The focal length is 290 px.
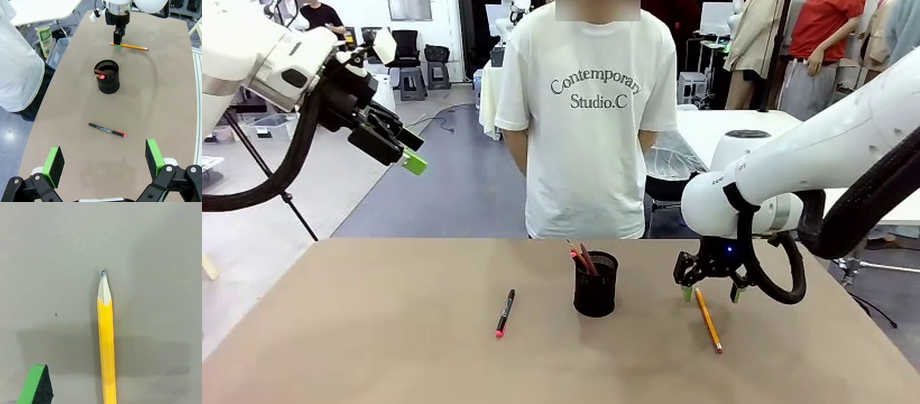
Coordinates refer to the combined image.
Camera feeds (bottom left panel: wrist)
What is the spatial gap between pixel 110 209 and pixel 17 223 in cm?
4.7

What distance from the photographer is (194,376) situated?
0.545 ft

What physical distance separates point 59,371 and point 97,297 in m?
0.056

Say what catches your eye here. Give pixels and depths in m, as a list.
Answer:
- pencil [107, 368]: 0.163 m

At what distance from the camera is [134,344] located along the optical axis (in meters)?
0.161

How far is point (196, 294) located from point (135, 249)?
40 millimetres

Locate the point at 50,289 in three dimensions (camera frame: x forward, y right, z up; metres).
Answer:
(0.153, -0.026, 0.007)

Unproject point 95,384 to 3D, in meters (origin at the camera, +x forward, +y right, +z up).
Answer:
(0.175, -0.004, -0.050)

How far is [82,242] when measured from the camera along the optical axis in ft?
0.463

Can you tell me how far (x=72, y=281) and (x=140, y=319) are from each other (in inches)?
1.60

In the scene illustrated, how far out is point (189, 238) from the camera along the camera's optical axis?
13.5 cm

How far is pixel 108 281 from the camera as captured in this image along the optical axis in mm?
148

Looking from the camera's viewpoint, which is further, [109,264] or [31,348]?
[31,348]

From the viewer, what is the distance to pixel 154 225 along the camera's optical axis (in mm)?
135

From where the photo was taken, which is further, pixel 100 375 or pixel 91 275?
pixel 100 375

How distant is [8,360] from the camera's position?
17.4 cm

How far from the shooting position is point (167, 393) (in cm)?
17.3
